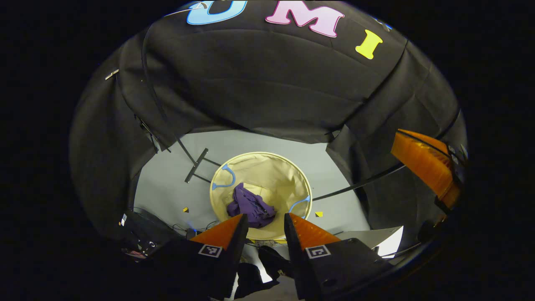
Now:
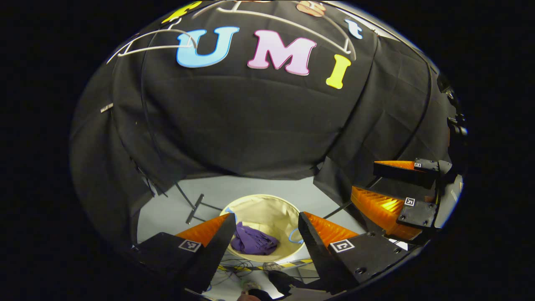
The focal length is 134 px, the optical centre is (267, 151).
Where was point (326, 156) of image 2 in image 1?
[344, 124]
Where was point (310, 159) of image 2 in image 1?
[327, 125]
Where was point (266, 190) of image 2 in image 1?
[274, 149]
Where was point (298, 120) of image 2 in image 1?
[321, 79]
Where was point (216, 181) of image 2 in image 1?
[223, 137]
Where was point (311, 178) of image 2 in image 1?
[324, 144]
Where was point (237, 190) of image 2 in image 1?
[244, 146]
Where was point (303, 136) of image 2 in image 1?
[324, 97]
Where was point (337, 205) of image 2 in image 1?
[346, 183]
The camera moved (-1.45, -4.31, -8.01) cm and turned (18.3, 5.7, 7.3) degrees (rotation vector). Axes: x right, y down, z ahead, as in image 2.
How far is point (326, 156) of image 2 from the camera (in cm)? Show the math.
Same point in image 1: (344, 124)
Lens distortion: too large to triangulate
Estimated depth ≈ 110.2 cm
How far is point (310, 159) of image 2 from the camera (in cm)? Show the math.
Same point in image 1: (327, 125)
Lens distortion: too large to triangulate
Estimated depth ≈ 109.9 cm
